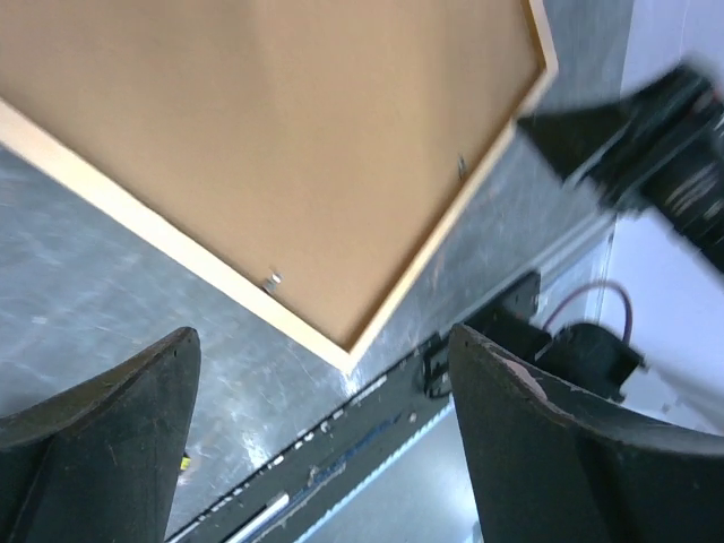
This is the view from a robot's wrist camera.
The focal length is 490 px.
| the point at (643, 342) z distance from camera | 78.7 cm. |
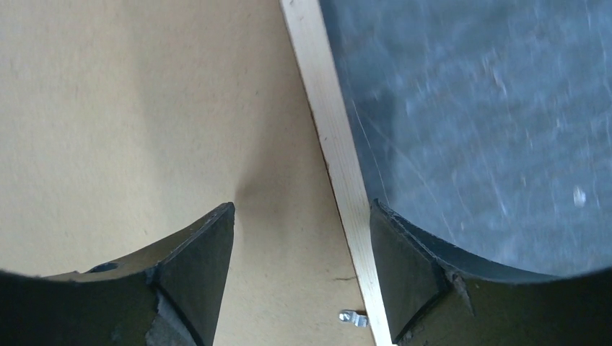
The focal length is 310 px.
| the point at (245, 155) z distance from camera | 16.3 cm. |
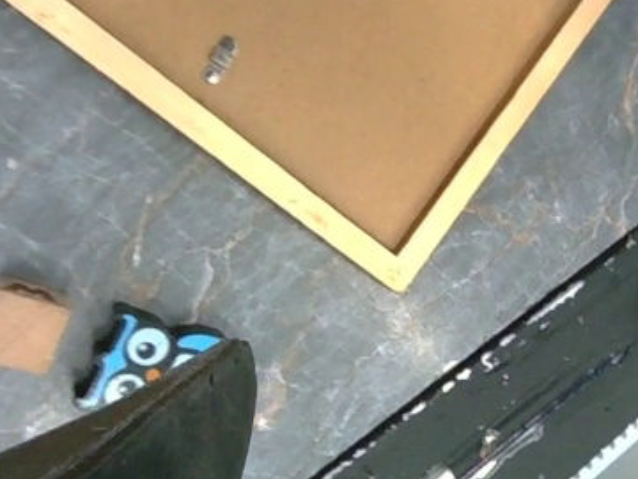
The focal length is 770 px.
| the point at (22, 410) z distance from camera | 37.4 cm. |
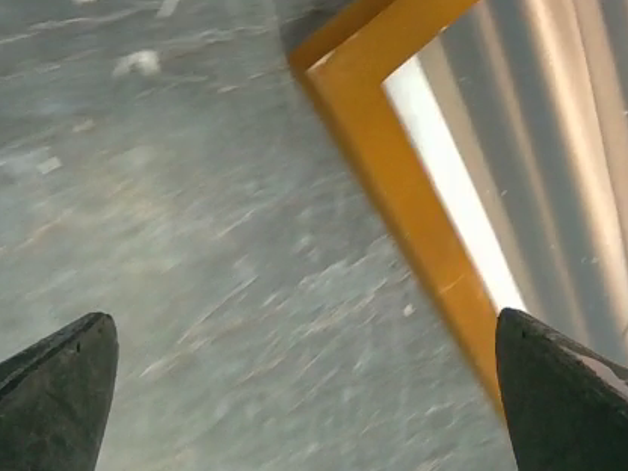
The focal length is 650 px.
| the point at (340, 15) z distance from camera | 21.8 cm. |
